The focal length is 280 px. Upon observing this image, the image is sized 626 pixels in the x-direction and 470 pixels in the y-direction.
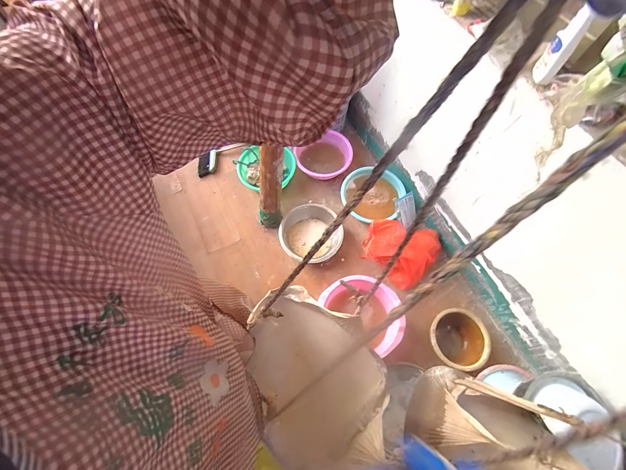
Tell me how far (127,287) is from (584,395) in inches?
55.82

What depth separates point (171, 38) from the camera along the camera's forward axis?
0.526 ft

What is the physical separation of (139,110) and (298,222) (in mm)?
1450

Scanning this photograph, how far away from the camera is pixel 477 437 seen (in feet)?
2.112

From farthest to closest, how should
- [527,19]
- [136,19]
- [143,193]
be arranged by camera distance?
1. [527,19]
2. [143,193]
3. [136,19]

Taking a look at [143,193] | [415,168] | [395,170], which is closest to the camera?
[143,193]

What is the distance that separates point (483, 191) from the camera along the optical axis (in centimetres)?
125.0

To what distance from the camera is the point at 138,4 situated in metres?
0.146

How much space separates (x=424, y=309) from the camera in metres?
1.536

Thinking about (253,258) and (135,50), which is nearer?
(135,50)

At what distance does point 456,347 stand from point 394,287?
1.362 ft

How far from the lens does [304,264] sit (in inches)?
62.61

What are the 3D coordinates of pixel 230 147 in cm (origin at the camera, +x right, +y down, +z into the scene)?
(-53.6, -56.8, 181.2)

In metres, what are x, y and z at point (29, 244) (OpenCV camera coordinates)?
(-0.173, 0.006, 0.170)

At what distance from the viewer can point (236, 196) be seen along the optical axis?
1.688m

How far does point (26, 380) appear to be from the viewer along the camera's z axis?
6.46 inches

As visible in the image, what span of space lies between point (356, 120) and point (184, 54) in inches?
72.86

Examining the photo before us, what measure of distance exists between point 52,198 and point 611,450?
1580 millimetres

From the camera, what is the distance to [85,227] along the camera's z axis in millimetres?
211

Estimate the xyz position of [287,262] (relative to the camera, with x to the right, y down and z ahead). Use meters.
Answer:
(-0.141, 0.153, 1.545)

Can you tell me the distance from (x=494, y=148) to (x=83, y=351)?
4.369ft

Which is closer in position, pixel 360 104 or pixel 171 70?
pixel 171 70

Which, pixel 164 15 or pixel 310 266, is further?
pixel 310 266
